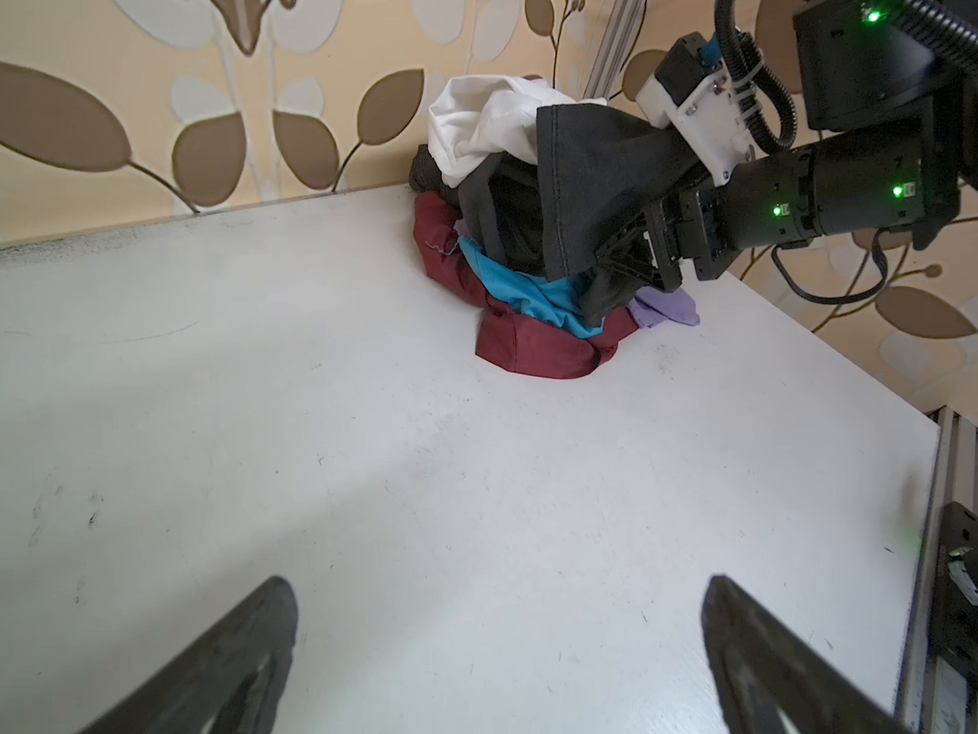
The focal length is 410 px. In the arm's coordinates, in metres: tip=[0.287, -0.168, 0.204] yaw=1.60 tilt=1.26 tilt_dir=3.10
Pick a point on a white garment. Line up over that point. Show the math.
White garment: pixel (481, 127)
Where the gripper would land: (416, 722)
Offset right in the image ≈ -0.010 m, ignoring height (the point only appears right of the landing spot because of the viewpoint)
Offset up in the image ≈ 0.381 m
Image right, in the arm's axes = (cos(yaw), sin(yaw)) = (cos(1.60), sin(1.60)) = (-0.029, 1.000)
Image up, in the arm's axes = (-sin(yaw), cos(yaw)) = (-1.000, -0.029)
Move = offset right · image right + offset up · image up = -0.010 · (-0.029, 1.000) + 0.381 · (-1.000, -0.029) = (-0.381, -0.021) m
New position = tip + move = (0.287, -0.168) + (-0.381, -0.021) = (-0.094, -0.189) m
Distance to move = √((-0.381)² + (-0.021)²) = 0.382 m
Lined up to begin with (within 0.02 m)? 0.382 ≥ 0.02, so no
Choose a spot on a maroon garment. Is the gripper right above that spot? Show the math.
Maroon garment: pixel (531, 350)
Where the gripper would land: (416, 722)
Offset right in the image ≈ 0.074 m
Offset up in the image ≈ 0.269 m
Image right, in the arm's axes = (cos(yaw), sin(yaw)) = (cos(1.60), sin(1.60)) = (-0.029, 1.000)
Image up, in the arm's axes = (-sin(yaw), cos(yaw)) = (-1.000, -0.029)
Move = offset right · image right + offset up · image up = 0.074 · (-0.029, 1.000) + 0.269 · (-1.000, -0.029) = (-0.271, 0.066) m
New position = tip + move = (0.287, -0.168) + (-0.271, 0.066) = (0.016, -0.102) m
Distance to move = √((-0.271)² + 0.066²) = 0.279 m
Lined up (within 0.02 m)? 0.279 ≥ 0.02, so no
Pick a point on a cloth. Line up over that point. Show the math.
Cloth: pixel (601, 185)
Where the gripper would land: (416, 722)
Offset right in the image ≈ 0.087 m
Offset up in the image ≈ 0.290 m
Image right, in the arm's axes = (cos(yaw), sin(yaw)) = (cos(1.60), sin(1.60)) = (-0.029, 1.000)
Image up, in the arm's axes = (-sin(yaw), cos(yaw)) = (-1.000, -0.029)
Move = offset right · image right + offset up · image up = 0.087 · (-0.029, 1.000) + 0.290 · (-1.000, -0.029) = (-0.293, 0.079) m
New position = tip + move = (0.287, -0.168) + (-0.293, 0.079) = (-0.006, -0.089) m
Distance to move = √((-0.293)² + 0.079²) = 0.303 m
Lined up to begin with (within 0.02 m)? 0.303 ≥ 0.02, so no
